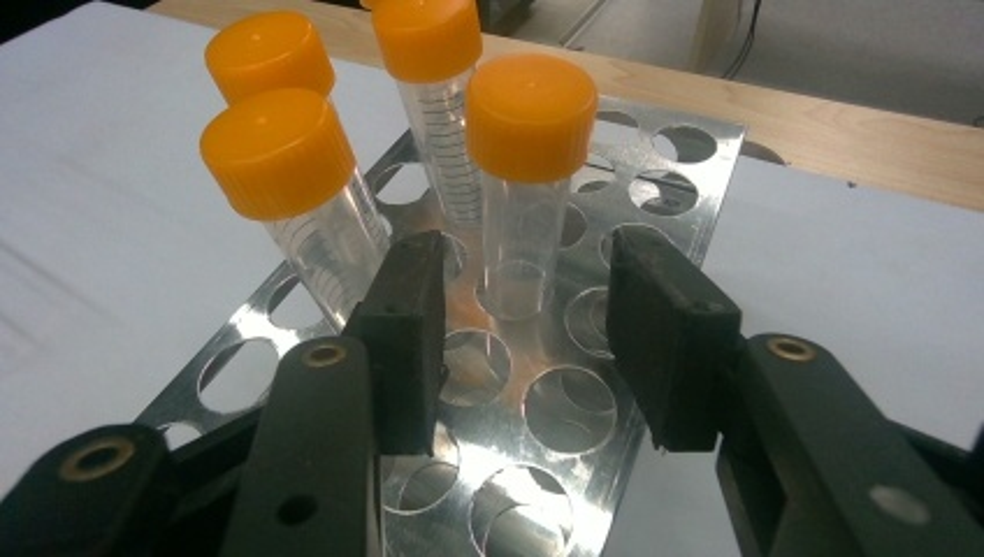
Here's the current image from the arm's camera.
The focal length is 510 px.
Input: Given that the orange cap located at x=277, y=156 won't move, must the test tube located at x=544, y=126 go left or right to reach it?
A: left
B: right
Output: A
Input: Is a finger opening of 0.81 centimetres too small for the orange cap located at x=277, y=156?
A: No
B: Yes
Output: B
